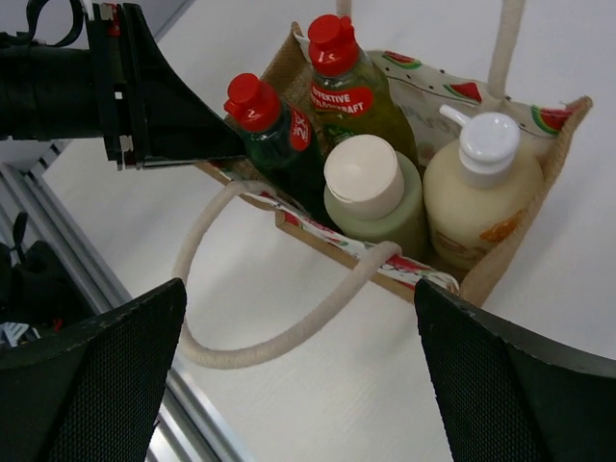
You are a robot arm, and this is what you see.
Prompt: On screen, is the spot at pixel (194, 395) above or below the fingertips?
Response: below

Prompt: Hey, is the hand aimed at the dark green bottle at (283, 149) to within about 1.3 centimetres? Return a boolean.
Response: false

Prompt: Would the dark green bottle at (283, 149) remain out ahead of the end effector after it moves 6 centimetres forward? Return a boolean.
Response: true

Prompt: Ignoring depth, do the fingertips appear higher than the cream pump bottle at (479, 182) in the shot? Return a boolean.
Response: false

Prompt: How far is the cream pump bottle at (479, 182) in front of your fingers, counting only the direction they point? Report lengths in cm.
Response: 8.5 centimetres

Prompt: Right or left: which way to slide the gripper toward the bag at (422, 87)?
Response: right

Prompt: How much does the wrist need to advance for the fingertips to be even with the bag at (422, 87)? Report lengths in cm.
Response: 15.7 centimetres

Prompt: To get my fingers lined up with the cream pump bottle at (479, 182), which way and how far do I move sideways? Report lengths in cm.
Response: right 10.5 centimetres

